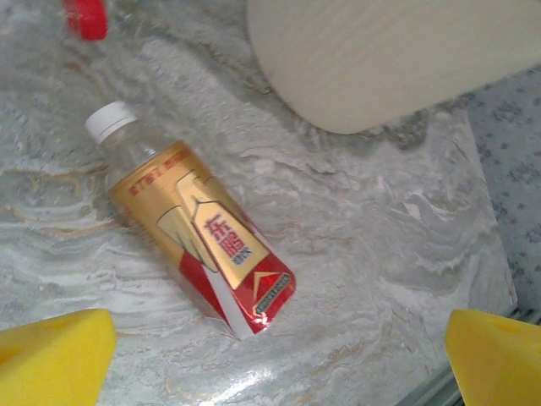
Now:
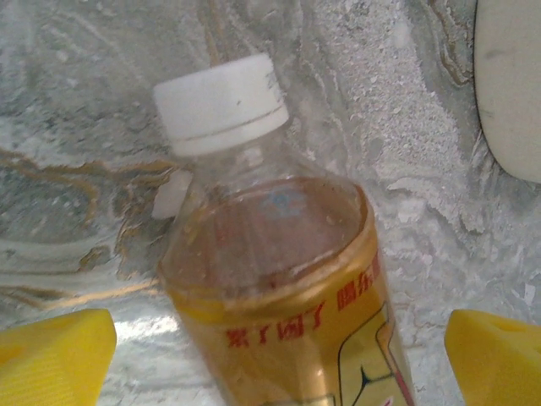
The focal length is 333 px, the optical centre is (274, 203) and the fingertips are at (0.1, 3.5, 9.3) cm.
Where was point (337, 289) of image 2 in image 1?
[163, 162]
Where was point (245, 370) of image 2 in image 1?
[142, 205]
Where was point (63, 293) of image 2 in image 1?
[73, 229]
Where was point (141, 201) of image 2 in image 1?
[99, 183]
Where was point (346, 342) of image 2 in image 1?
[177, 183]
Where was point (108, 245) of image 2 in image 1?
[89, 205]
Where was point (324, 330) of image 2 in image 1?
[163, 177]
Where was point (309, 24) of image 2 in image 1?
[157, 92]
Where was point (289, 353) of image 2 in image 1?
[153, 190]
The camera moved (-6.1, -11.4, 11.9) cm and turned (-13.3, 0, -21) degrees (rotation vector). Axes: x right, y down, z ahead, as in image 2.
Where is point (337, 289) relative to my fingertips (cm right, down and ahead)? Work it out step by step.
Match in image 1: (163, 162)
Lens distortion: small
Without the rotation = (163, 162) rotated by (13.3, 0, 21) degrees = (193, 40)
Parallax in y = 40 - 289 = -249 px
Pixels from centre = 40 - 203 = -163 px
Depth = (focal length * move down - pixels from centre * move ahead) / parallax = (333 * (-11.4) - (-163) * 11.9) / (-249) = (-3796.2 - (-1939.7)) / (-249) = -1856.5 / (-249) = 7.5 cm
Right of the camera = (x - centre x) * depth / focal length = (337 - 274) * 7.5 / 333 = 1.4 cm
Down from the camera = (y - centre y) * depth / focal length = (289 - 203) * 7.5 / 333 = 1.9 cm
From the fingertips = (right, down, depth) - fingertips = (1.4, 1.9, 7.5) - (0.1, 3.5, 9.3) = (1.3, -1.6, -1.8) cm
Would closing now pinch that exact spot? no
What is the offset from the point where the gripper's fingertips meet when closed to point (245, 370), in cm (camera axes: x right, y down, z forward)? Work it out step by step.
Match in image 1: (142, 205)
Lens distortion: small
Without the rotation = (142, 205) rotated by (13.3, 0, 21) degrees = (159, 78)
Parallax in y = 78 - 370 = -292 px
Pixels from centre = 78 - 203 = -125 px
Depth = (focal length * move down - pixels from centre * move ahead) / parallax = (333 * (-11.4) - (-125) * 11.9) / (-292) = (-3796.2 - (-1487.5)) / (-292) = -2308.7 / (-292) = 7.9 cm
Right of the camera = (x - centre x) * depth / focal length = (245 - 274) * 7.9 / 333 = -0.7 cm
Down from the camera = (y - centre y) * depth / focal length = (370 - 203) * 7.9 / 333 = 4.0 cm
From the fingertips = (right, down, depth) - fingertips = (-0.7, 4.0, 7.9) - (0.1, 3.5, 9.3) = (-0.8, 0.5, -1.4) cm
Would closing now pinch that exact spot? yes
